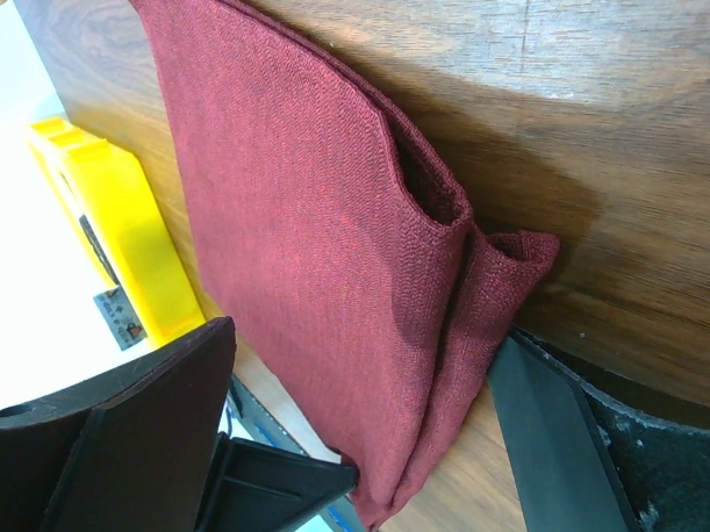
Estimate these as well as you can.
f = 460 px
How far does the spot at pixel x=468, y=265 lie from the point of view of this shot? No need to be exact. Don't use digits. one hundred twenty-one millimetres
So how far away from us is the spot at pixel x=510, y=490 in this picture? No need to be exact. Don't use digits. one hundred eighty-eight millimetres
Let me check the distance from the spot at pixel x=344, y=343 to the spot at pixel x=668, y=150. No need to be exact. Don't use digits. one hundred seventy-one millimetres
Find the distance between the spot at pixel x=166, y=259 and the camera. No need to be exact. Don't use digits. four hundred seventy-four millimetres
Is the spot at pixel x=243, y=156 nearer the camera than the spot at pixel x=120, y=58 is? yes
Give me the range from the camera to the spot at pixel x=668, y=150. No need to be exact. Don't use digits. eighty-seven millimetres
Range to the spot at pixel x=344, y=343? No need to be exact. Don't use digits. two hundred thirty-two millimetres
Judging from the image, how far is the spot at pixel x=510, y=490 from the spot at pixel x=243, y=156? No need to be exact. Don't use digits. one hundred ninety-seven millimetres
